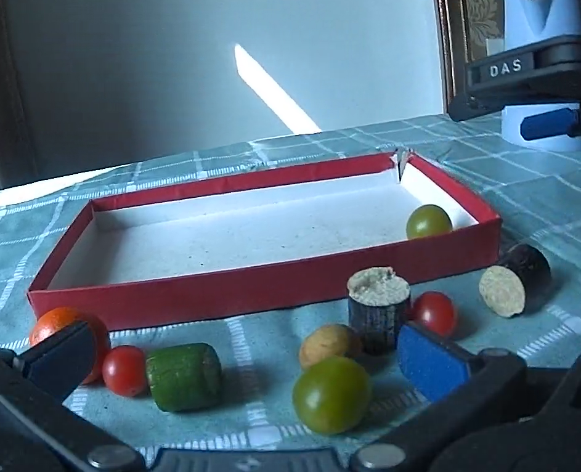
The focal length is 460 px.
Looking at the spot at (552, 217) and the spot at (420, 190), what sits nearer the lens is the spot at (552, 217).
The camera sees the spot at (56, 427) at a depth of sixty-five millimetres.
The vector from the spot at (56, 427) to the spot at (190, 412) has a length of one hundred forty-eight millimetres.
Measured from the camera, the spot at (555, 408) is seventy-one millimetres away.
